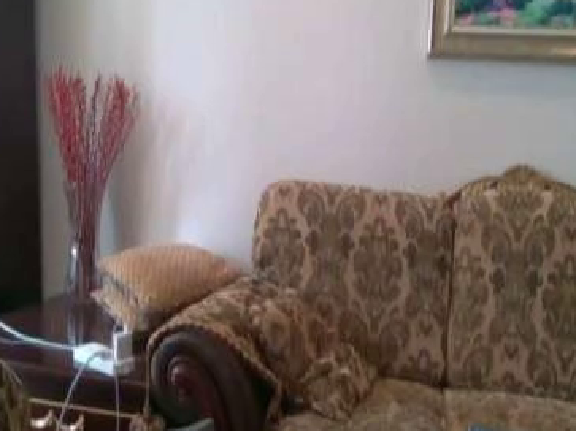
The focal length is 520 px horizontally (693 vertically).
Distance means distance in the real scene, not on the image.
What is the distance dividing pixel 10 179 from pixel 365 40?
1.616 meters

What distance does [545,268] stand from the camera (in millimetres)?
1757

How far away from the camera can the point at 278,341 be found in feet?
4.953

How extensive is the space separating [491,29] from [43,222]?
2123 millimetres

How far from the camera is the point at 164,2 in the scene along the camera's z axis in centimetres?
235.5

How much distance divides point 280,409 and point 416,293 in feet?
2.111

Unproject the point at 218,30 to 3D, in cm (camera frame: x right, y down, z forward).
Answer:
(-29.7, -60.1, 230.4)

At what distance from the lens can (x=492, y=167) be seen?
2.069 metres

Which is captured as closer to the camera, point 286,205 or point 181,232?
point 286,205

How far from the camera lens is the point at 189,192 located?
2358 mm

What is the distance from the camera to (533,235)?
70.14 inches

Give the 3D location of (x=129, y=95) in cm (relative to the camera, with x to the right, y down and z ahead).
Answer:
(-70.3, -40.0, 236.8)

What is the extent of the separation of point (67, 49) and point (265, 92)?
96.4cm

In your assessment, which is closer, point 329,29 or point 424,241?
point 424,241

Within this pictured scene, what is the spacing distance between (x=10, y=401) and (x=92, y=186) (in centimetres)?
121.1

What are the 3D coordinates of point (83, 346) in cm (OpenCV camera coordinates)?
(-65.4, 31.6, 166.1)

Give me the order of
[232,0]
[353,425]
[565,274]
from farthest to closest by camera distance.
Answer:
[232,0] → [565,274] → [353,425]

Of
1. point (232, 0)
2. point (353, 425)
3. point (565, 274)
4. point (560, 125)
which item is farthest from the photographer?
point (232, 0)

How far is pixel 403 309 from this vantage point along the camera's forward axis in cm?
182.7

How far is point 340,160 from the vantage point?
220.5cm

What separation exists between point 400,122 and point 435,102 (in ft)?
0.499

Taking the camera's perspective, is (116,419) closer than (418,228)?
Yes

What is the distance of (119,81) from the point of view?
2.345m
